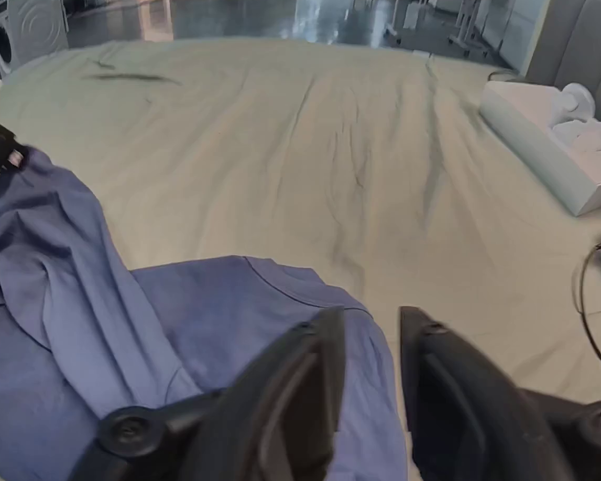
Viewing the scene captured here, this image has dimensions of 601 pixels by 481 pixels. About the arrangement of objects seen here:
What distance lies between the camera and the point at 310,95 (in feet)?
1.532

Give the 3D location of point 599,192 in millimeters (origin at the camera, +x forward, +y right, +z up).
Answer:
(255, 394, 46)

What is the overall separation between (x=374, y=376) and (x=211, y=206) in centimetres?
22.4

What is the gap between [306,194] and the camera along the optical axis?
32.1 centimetres

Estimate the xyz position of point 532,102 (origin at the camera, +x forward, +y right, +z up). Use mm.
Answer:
(368, 397, 231)

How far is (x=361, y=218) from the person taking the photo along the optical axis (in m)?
0.300

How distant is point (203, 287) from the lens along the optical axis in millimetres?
254

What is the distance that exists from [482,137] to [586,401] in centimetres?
40.7

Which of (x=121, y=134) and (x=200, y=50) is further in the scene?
(x=200, y=50)

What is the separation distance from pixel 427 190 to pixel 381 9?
4584 millimetres

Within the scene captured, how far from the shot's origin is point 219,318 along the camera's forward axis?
236mm

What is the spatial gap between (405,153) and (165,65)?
57.4 cm

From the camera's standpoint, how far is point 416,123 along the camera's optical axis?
417 millimetres

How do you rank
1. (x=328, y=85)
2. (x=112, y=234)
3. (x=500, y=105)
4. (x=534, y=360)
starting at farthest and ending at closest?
(x=328, y=85) > (x=500, y=105) > (x=112, y=234) > (x=534, y=360)

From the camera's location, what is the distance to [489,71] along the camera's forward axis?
63.0 centimetres

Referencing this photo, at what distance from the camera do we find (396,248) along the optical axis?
27.5 cm

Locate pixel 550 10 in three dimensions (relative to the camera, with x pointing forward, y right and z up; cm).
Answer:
(42.7, 65.2, 60.7)

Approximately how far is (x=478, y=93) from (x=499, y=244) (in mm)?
441

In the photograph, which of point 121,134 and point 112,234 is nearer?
point 112,234

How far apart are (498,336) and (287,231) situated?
21.6cm

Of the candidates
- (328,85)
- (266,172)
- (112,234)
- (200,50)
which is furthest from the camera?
(200,50)

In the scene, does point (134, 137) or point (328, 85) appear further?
point (328, 85)

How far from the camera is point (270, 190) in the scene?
1.066ft
